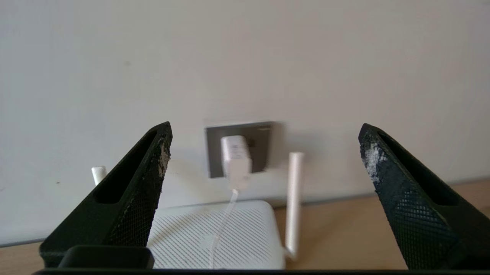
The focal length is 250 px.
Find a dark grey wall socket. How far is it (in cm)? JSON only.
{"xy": [255, 131], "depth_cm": 32.9}
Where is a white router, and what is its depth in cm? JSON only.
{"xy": [247, 249], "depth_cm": 35.0}
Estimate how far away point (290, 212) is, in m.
0.345
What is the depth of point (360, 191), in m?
0.455
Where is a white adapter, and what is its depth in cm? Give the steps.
Pixel: (235, 155)
Edge pixels: (234, 135), (239, 188)
Span in the image = sqrt((239 - 234)^2 + (188 - 135)^2) = 53 px
Actual span ≈ 6.7 cm
Distance = focal length * actual span / span in the image = 250 * 6.7 / 53 = 31.6 cm
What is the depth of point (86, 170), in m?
0.321
